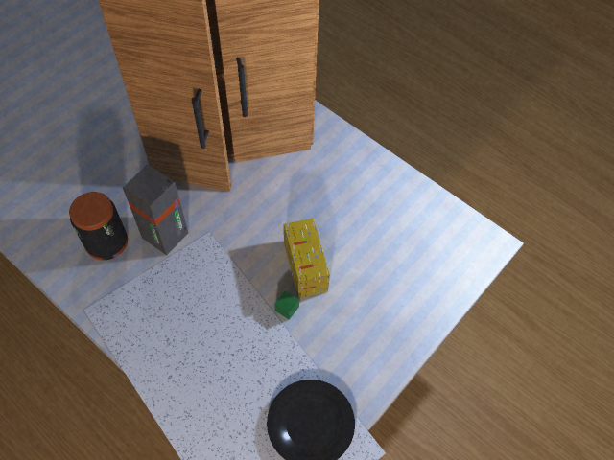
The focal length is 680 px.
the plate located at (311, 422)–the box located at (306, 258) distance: 0.31 meters.
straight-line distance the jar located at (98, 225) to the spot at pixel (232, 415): 0.44 meters.
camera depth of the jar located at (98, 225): 1.29 meters.
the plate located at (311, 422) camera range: 1.24 meters.
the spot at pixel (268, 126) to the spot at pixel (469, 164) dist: 1.12 meters.
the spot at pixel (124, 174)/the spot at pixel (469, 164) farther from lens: The spot at pixel (469, 164).
